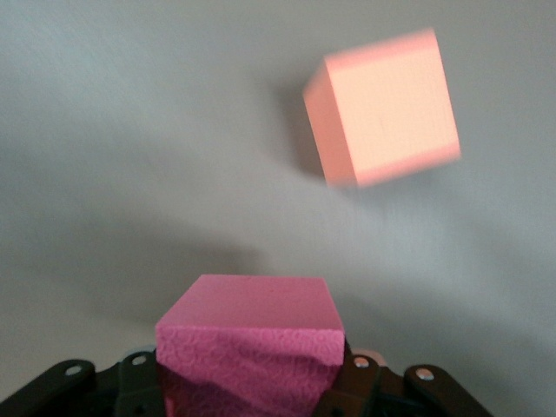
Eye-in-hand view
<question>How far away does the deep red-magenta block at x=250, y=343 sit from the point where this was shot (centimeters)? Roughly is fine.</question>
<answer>12</answer>
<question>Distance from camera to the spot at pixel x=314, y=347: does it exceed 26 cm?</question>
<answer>no</answer>
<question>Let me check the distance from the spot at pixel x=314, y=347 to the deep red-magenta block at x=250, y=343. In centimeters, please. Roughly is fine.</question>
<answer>2</answer>
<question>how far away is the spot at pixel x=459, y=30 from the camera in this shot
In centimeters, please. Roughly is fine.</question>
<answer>23</answer>
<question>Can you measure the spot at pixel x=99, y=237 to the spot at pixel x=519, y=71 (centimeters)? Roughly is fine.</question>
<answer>31</answer>
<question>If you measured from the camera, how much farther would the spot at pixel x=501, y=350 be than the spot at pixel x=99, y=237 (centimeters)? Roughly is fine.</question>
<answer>4</answer>
